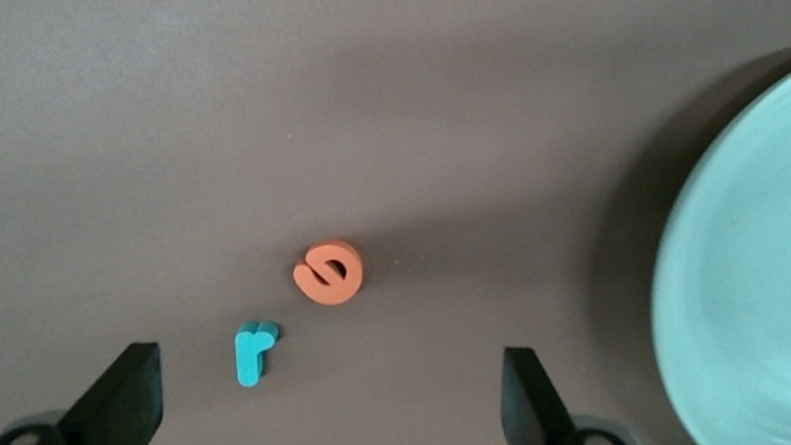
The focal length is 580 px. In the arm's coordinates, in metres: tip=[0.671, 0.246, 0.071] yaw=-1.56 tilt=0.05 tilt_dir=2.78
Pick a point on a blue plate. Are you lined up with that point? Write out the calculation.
Blue plate: at (754, 266)
Where the gripper would land: (349, 271)
Gap right in the image ≈ 0.162 m
Gap up in the image ≈ 0.000 m
Image right, in the arm's axes = (cos(yaw), sin(yaw)) = (cos(-1.56), sin(-1.56)) = (0.011, -1.000)
Image up, in the arm's axes = (-sin(yaw), cos(yaw)) = (1.000, 0.011)
Move = gap right × image right + gap up × image up = 0.162 × (0.011, -1.000) + 0.000 × (1.000, 0.011) = (0.002, -0.162) m
Goal = tip + move = (0.671, 0.246) + (0.002, -0.162) = (0.673, 0.084) m
Distance to move = √(0.002² + (-0.162)²) = 0.162 m
Lined up (within 0.02 m)? 0.162 ≥ 0.02, so no
